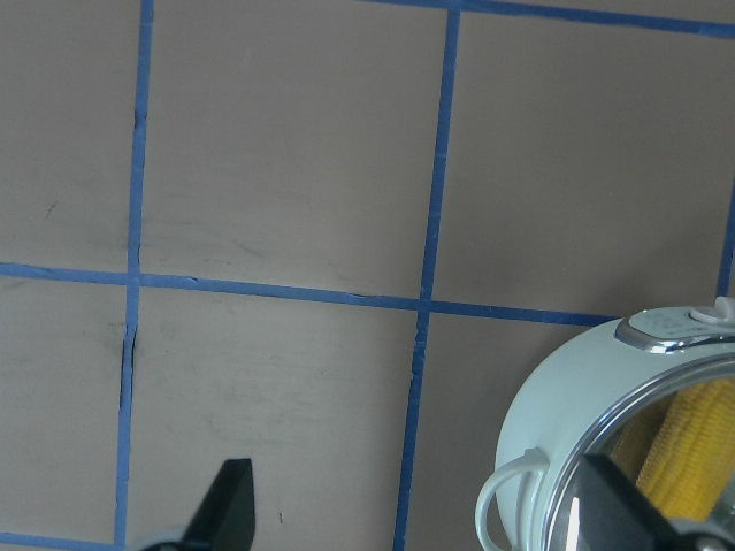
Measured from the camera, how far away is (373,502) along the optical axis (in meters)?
0.45

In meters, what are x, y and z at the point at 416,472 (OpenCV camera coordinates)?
(0.042, 0.166, 0.448)

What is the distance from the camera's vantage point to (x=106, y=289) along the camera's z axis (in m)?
0.44

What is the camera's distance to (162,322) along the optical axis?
0.44m

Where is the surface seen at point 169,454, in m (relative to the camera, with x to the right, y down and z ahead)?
(-0.167, 0.152, 0.451)

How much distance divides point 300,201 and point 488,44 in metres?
0.19

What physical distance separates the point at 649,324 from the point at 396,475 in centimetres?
23.4

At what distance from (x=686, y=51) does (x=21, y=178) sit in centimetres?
53.7

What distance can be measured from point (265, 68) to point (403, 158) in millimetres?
129

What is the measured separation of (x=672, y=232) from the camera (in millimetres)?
424

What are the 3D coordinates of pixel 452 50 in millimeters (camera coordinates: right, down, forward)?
(66, -176, 414)

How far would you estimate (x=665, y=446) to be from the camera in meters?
0.37

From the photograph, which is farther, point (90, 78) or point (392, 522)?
point (392, 522)

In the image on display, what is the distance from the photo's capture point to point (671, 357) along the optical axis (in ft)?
1.05

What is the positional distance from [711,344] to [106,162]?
1.479 ft

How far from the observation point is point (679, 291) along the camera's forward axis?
429 mm

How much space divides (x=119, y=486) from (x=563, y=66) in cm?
50.2

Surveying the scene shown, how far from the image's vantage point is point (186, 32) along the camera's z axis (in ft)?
1.37

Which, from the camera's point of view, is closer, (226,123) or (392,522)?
(226,123)

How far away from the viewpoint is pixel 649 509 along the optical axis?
0.377ft

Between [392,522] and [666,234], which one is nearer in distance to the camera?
[666,234]
